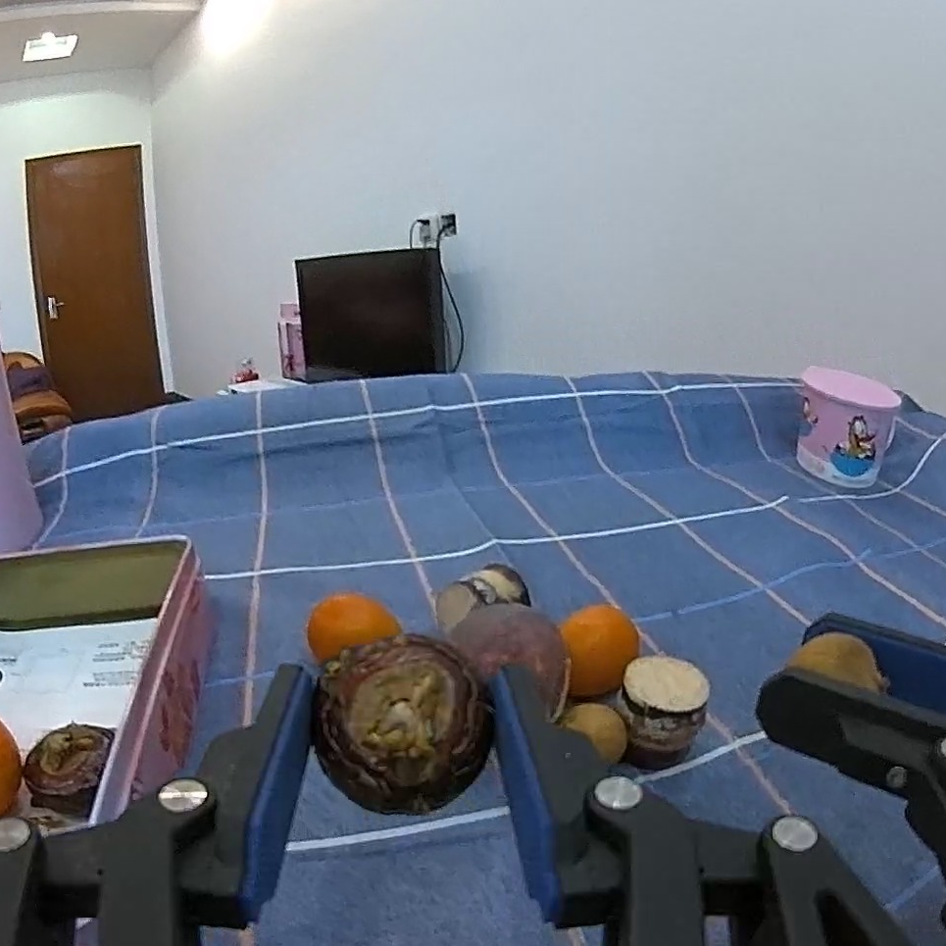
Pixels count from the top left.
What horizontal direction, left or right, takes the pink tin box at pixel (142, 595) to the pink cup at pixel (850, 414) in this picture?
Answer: right
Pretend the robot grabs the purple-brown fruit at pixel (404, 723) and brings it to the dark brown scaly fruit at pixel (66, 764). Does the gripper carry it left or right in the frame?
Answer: left
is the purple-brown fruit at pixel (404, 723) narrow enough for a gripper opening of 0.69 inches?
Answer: No
